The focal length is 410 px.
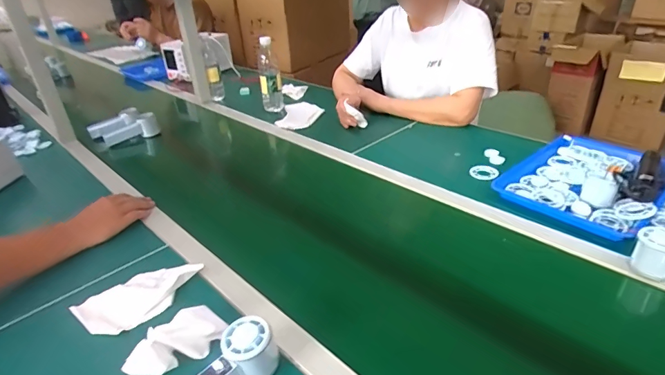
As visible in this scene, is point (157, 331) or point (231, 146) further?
point (231, 146)

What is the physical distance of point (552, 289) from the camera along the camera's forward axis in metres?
1.118

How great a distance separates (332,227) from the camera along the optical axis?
101.7 centimetres

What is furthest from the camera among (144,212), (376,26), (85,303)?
(376,26)

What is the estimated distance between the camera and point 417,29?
4.065 ft

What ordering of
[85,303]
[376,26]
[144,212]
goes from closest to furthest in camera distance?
[85,303]
[144,212]
[376,26]

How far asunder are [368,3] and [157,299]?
2.014 metres

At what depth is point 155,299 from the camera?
0.615 meters

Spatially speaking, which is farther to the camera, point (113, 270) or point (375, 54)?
point (375, 54)

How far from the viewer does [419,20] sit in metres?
1.218

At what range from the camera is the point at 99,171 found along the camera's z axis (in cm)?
120.8

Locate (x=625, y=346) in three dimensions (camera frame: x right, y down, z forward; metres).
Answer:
(0.727, 0.395, 1.023)

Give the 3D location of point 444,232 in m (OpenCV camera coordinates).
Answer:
(0.310, 0.125, 1.139)

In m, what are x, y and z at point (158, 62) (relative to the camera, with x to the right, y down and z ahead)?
(-0.855, -0.613, 2.030)

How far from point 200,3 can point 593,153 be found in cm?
227.7

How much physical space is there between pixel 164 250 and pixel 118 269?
7.7 cm

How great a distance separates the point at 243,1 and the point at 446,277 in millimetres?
2210

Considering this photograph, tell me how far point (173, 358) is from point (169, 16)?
8.289 ft

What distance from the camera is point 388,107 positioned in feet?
3.940

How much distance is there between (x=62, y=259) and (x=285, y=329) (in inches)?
17.46

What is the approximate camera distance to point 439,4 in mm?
1196

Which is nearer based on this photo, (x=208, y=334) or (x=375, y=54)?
(x=208, y=334)

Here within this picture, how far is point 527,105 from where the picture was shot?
103.89 inches
